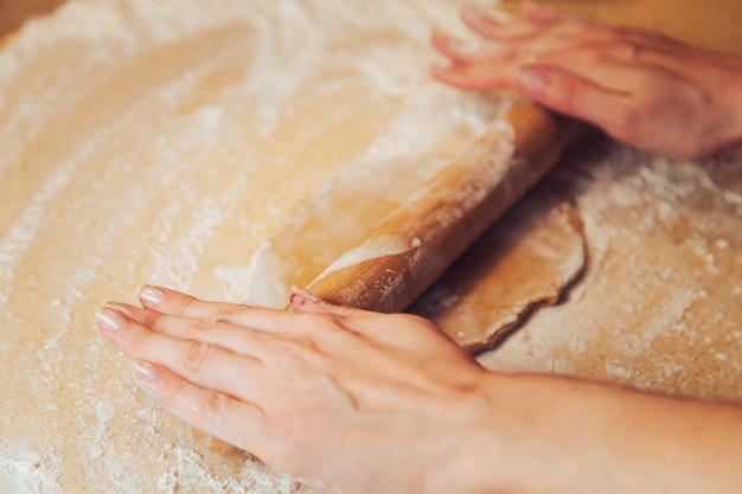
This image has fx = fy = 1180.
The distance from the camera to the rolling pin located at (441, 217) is 65.1 cm.
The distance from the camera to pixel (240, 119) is 79.6 cm.
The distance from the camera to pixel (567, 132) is 75.1 cm.
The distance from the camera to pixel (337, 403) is 52.5 cm.
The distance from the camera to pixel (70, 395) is 59.9 cm.
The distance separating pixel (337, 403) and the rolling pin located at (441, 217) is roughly 16.2 cm.
